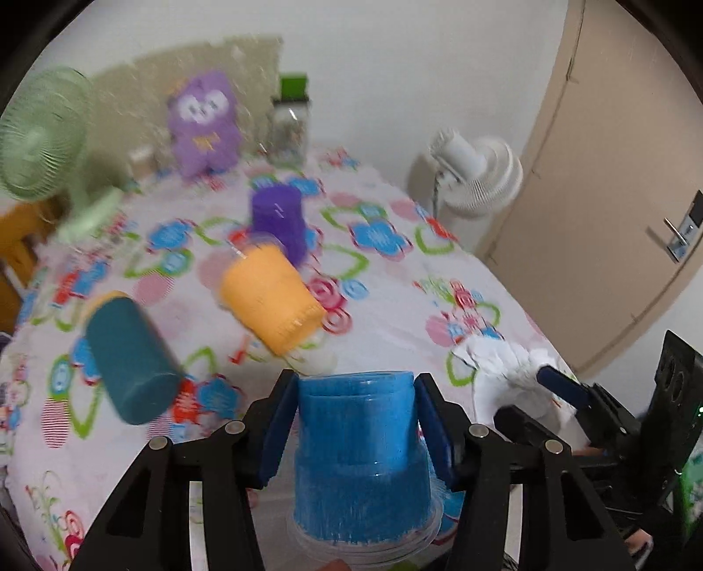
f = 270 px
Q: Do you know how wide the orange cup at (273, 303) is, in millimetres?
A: 62 millimetres.
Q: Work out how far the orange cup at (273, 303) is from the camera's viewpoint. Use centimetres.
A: 19.0 centimetres.
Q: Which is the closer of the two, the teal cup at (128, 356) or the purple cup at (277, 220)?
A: The teal cup.
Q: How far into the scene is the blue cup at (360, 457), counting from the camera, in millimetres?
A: 87 millimetres.
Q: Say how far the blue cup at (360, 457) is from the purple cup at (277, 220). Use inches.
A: 8.3 inches.
